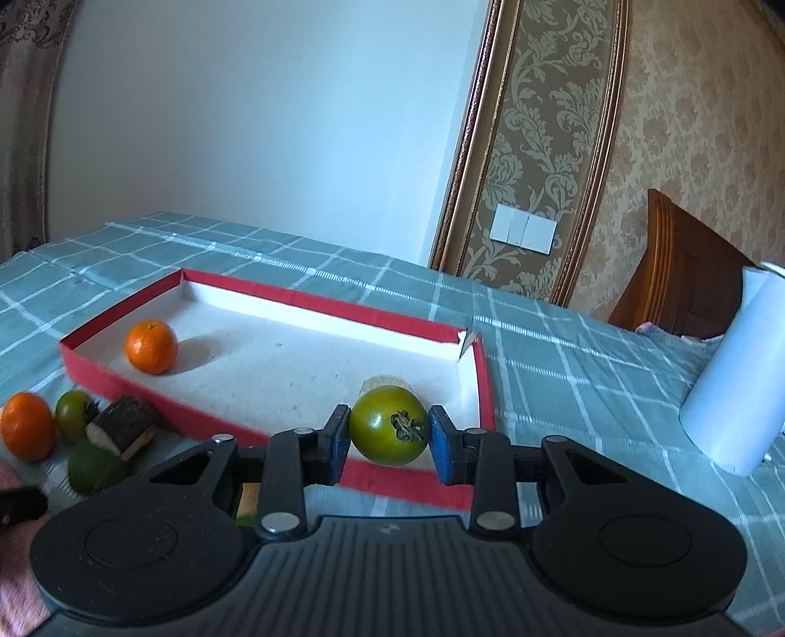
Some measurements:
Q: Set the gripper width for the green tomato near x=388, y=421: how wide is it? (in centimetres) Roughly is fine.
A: ~3 cm
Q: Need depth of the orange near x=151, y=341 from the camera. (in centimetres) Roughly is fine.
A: ~23 cm
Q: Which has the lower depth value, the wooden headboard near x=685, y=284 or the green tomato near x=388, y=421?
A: The green tomato
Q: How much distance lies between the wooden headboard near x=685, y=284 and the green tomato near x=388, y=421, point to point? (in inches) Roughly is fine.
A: ~48 in
